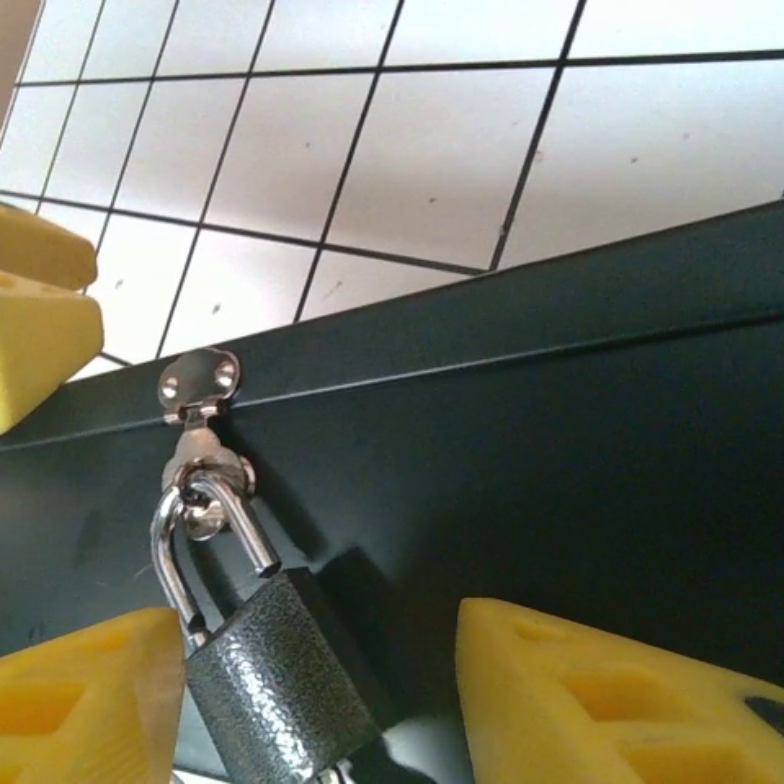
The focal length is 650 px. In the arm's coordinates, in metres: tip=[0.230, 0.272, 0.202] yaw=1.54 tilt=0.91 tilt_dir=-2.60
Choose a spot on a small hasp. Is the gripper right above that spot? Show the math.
Small hasp: at (201, 383)
Where the gripper would land: (351, 631)
Offset right in the picture ≈ -0.034 m
Offset up in the picture ≈ 0.047 m
Picture right, in the arm's axes = (cos(yaw), sin(yaw)) = (cos(1.54), sin(1.54)) = (0.031, 1.000)
Picture up, in the arm's axes = (-sin(yaw), cos(yaw)) = (-1.000, 0.031)
Move = offset right · picture right + offset up · picture up = -0.034 · (0.031, 1.000) + 0.047 · (-1.000, 0.031) = (-0.048, -0.033) m
Goal = tip + move = (0.230, 0.272) + (-0.048, -0.033) = (0.182, 0.239) m
Distance to move = √((-0.048)² + (-0.033)²) = 0.058 m
Lined up (within 0.02 m)? 0.058 ≥ 0.02, so no
